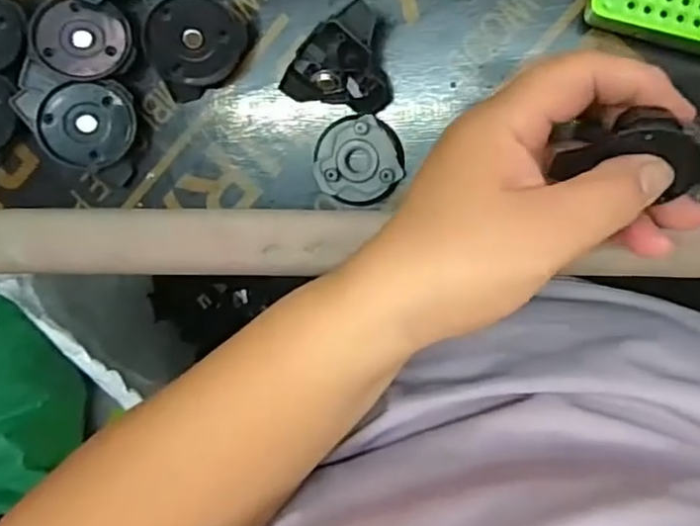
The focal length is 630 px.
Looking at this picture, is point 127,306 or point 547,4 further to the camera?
point 127,306

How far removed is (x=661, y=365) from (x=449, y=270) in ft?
0.51

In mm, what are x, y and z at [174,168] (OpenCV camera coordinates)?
(-87, -49, 317)

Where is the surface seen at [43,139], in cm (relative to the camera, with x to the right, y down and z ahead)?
(-14.3, -5.9, 29.8)

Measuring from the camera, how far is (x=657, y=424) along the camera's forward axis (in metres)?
0.29

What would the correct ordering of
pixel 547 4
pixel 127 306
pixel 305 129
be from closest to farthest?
pixel 547 4 → pixel 305 129 → pixel 127 306

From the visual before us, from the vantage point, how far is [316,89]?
11.14 inches

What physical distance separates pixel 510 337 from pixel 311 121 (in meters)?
0.16

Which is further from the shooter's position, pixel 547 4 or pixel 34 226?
pixel 34 226

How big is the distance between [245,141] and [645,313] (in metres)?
0.23

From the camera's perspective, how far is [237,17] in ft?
0.96

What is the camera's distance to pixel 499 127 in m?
0.22

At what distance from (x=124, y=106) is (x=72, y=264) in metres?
0.09

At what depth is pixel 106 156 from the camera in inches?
12.12

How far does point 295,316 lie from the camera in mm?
254

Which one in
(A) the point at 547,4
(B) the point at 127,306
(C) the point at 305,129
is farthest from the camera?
(B) the point at 127,306

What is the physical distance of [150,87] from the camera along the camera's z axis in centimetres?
30.7

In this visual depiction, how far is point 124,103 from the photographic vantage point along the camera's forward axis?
0.30 meters

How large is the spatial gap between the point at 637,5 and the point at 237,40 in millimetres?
180

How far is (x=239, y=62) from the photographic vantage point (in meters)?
0.29

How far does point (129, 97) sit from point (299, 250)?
112 mm

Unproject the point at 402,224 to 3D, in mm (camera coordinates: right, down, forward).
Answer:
(20, -15, 228)
